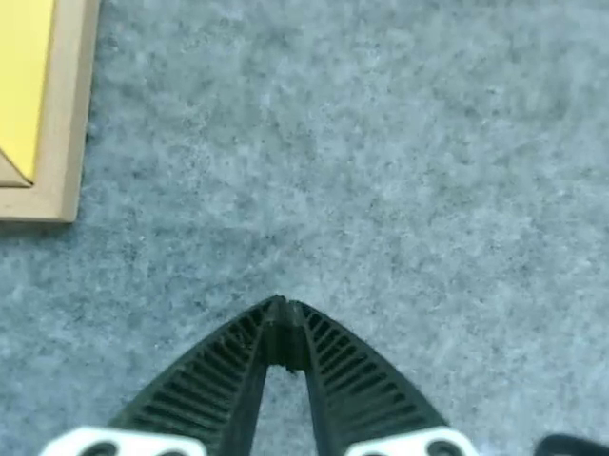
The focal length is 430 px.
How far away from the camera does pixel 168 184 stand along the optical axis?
0.448 ft

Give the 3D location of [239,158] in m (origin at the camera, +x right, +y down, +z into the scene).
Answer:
(-0.025, -0.023, 0.138)

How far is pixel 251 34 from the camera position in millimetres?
144

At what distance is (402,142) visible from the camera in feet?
0.46

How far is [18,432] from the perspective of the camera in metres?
0.12

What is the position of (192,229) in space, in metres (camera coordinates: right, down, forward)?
(-0.039, 0.000, 0.135)

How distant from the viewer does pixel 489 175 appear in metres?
0.14

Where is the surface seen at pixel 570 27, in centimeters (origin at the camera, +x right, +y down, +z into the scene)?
(8.7, -6.9, 14.6)

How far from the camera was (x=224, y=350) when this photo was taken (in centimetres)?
9.9

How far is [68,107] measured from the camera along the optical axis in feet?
0.43

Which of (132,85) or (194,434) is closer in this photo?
(194,434)

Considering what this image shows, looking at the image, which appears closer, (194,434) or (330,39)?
(194,434)

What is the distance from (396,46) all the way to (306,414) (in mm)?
121

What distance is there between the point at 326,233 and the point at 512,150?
6.6 centimetres

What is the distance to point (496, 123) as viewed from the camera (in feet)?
0.46

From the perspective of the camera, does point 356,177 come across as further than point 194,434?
Yes

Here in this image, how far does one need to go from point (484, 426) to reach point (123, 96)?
0.15 meters

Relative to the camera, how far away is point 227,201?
0.446 ft

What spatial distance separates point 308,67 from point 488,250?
0.273 ft

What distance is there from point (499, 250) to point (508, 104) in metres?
0.05

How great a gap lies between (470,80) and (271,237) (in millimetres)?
84
